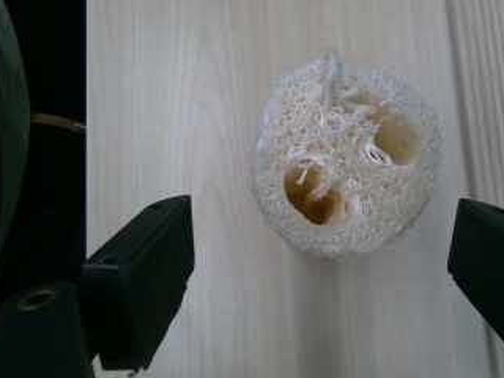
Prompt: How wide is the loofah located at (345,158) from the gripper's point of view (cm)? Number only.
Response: 5.6

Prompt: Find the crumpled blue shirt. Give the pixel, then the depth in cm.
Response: Not in this picture

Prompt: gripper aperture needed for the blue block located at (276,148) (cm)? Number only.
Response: Not in frame

